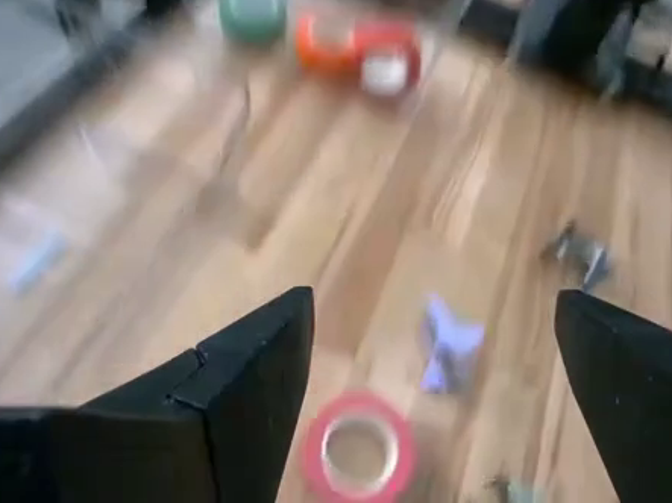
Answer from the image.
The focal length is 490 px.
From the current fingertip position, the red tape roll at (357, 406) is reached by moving one inch to the left, five inches down and five inches forward.
